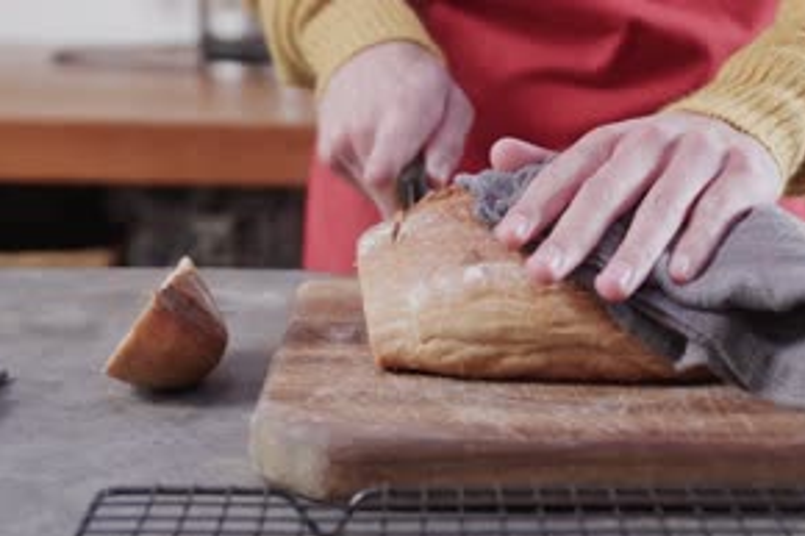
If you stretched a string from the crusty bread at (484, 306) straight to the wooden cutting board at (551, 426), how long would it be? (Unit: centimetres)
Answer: approx 11.6 centimetres
